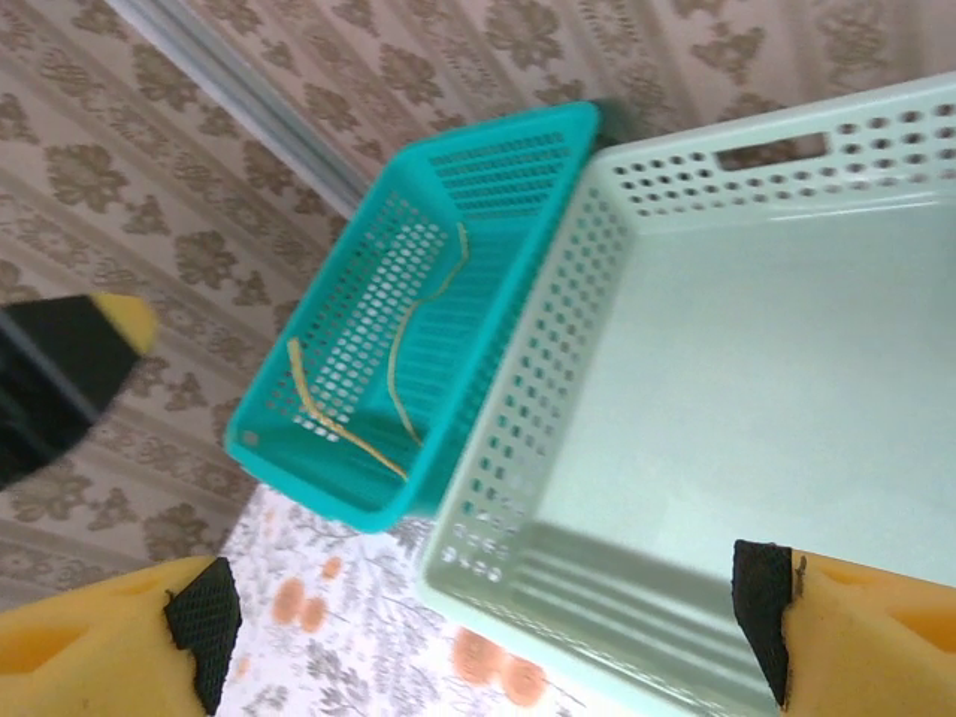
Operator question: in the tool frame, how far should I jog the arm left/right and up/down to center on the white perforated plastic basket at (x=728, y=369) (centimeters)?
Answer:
You'd move 15.9 cm right and 9.3 cm down.
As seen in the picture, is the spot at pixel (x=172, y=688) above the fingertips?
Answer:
No.
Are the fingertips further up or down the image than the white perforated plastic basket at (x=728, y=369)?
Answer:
The fingertips are further down in the image.
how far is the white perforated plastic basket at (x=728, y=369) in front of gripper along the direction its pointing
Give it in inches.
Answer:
Something like 10.5 in.
